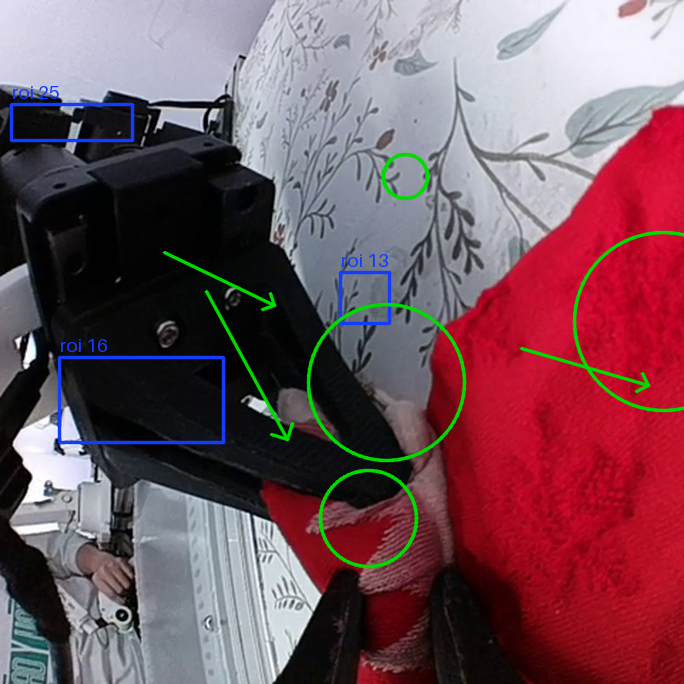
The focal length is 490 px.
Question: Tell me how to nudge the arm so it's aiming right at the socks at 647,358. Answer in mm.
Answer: Right 37 mm / up 56 mm.

